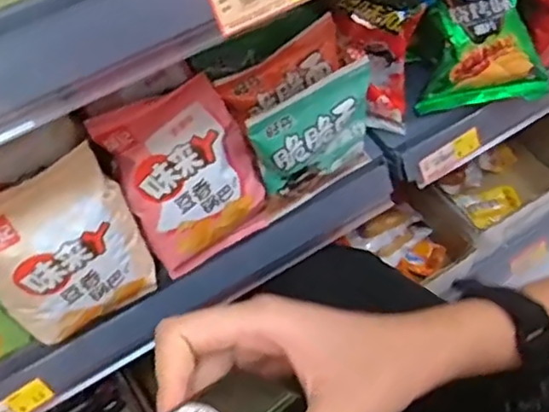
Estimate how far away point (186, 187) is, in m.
0.468
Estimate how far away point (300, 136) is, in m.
0.503
